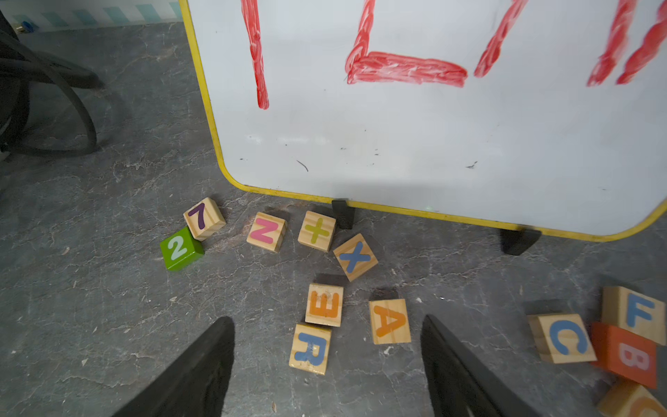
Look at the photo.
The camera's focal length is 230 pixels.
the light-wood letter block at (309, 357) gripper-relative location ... left: 2 centimetres / down: 10 centimetres / forward: 5 centimetres
